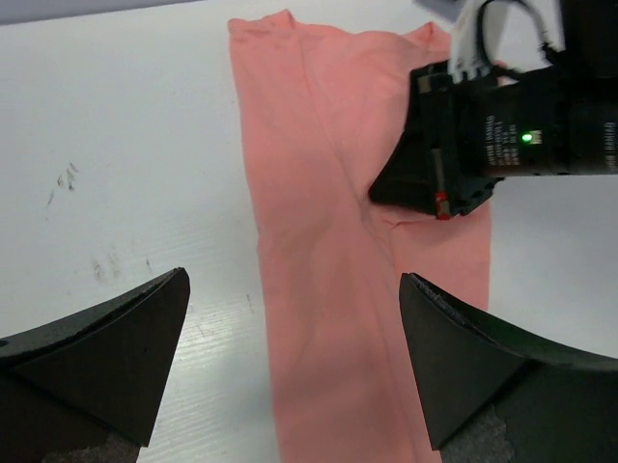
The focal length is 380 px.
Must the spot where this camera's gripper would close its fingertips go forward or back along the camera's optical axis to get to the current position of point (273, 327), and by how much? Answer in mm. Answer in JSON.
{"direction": "forward", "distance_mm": 152}

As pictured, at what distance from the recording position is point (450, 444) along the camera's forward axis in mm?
98

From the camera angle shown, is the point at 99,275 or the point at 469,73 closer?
the point at 469,73

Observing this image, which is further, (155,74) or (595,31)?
(155,74)

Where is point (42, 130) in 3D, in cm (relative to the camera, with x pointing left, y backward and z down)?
(23.4, -33.1, -9.2)

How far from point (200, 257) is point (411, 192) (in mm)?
179

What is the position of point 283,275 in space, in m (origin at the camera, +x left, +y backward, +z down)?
(0.020, -0.313, 0.034)

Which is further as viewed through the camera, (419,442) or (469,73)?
(419,442)

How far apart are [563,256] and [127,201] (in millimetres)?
399

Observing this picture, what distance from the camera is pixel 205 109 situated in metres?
0.355

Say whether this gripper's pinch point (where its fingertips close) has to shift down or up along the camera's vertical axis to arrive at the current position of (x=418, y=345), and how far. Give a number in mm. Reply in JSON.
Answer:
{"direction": "down", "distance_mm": 20}

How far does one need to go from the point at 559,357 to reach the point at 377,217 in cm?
26.7

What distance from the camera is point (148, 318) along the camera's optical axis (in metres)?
0.113

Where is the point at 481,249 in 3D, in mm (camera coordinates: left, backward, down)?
(-159, -345, 14)

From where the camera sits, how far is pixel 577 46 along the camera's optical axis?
166 millimetres

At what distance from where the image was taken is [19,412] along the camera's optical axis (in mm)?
63

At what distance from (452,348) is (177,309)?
0.308 feet

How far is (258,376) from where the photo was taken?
29.2 centimetres

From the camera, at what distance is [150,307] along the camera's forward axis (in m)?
0.114

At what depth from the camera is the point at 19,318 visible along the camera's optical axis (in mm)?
285

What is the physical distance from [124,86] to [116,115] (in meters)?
0.032

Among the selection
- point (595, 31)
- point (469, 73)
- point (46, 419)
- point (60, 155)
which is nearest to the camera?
point (46, 419)

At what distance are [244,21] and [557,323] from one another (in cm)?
41.7

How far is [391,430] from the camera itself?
28.3cm

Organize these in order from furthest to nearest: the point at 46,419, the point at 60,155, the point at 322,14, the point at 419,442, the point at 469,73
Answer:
1. the point at 322,14
2. the point at 60,155
3. the point at 419,442
4. the point at 469,73
5. the point at 46,419

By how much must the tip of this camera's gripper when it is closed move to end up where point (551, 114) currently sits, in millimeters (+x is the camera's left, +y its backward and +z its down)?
(-132, -44, -80)

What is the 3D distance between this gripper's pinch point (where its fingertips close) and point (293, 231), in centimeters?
17.5
